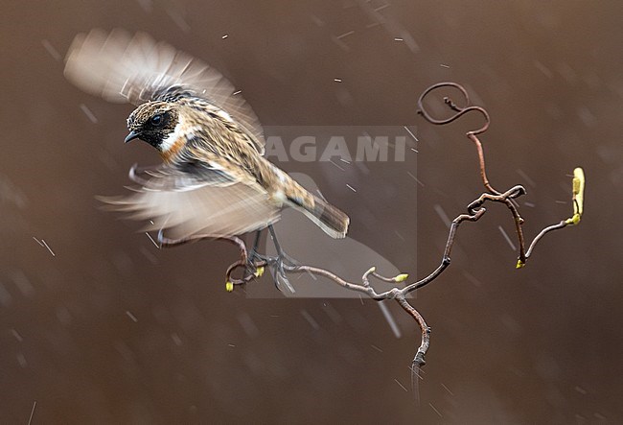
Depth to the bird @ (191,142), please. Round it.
I'd estimate 55 cm.
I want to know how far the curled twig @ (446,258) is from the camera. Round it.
Around 48 cm.
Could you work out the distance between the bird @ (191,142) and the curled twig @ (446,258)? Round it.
That's roughly 14 cm.
